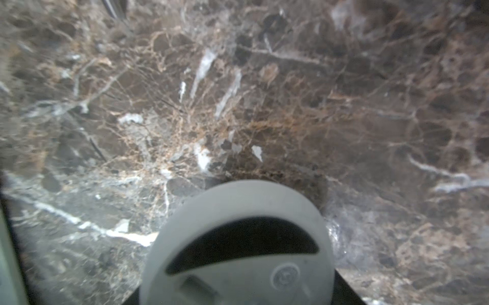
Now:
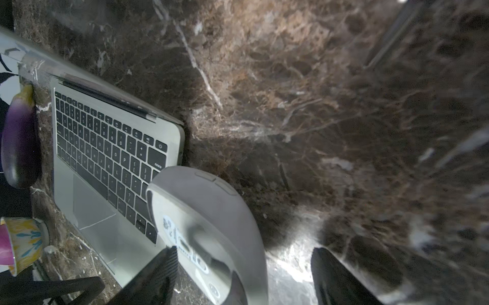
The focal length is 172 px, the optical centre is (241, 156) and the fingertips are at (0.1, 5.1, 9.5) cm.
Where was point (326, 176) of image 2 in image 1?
[128, 135]
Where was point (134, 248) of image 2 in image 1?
out of view
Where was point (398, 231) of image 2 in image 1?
[190, 162]
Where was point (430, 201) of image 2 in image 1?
[199, 128]
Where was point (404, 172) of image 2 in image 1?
[175, 109]
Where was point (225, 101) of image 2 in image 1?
[10, 85]
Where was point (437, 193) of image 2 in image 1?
[200, 119]
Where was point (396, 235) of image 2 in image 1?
[191, 167]
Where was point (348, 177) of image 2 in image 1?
[142, 129]
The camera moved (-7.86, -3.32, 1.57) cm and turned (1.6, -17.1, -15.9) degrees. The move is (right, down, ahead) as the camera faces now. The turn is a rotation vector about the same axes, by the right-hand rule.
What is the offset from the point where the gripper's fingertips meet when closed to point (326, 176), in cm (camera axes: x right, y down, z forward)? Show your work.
Same point in image 1: (128, 135)
Lens distortion: small
Corrected for the turn = (128, 135) rotated by (-1.6, 17.1, 15.9) degrees = (199, 122)
Parallax in x = 199 - 326 = -127 px
Pixels from centre = 199 - 241 = -42 px
Depth = (focal length * move right - pixels from centre * move ahead) / parallax = (172 * (-7.86) - (-42) * 1.57) / (-127) = (-1351.92 - (-65.94)) / (-127) = -1285.98 / (-127) = 10.1 cm
Right of the camera = (x - centre x) * depth / focal length = (326 - 241) * 10.1 / 172 = 5.0 cm
Down from the camera = (y - centre y) * depth / focal length = (176 - 156) * 10.1 / 172 = 1.2 cm
Offset = (right, down, depth) - fingertips = (5.0, 1.2, 10.1) - (0.1, 5.1, 9.5) = (4.9, -3.9, 0.6) cm
Is that point where the fingertips would close? no
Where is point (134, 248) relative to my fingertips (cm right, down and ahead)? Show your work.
Same point in image 1: out of view, so can't triangulate
Estimated depth: about 19.8 cm
Right of the camera: about -12.5 cm
Down from the camera: about 9.9 cm
Offset = (right, down, depth) - fingertips = (-12.5, 9.9, 19.8) - (0.1, 5.1, 9.5) = (-12.6, 4.8, 10.3) cm
Is that point where the fingertips would close? no
